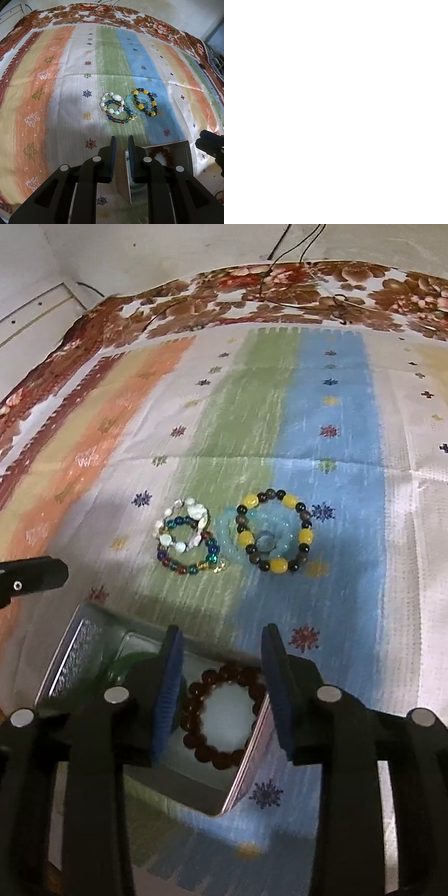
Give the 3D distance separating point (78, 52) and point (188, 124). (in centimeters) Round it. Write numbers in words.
Forty-four centimetres

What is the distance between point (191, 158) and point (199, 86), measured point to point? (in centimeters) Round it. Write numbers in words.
Forty-nine centimetres

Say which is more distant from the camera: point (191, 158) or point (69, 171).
Point (191, 158)

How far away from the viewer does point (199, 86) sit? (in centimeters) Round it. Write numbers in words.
Forty-two centimetres

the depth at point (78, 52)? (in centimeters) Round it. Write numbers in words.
Thirty-one centimetres

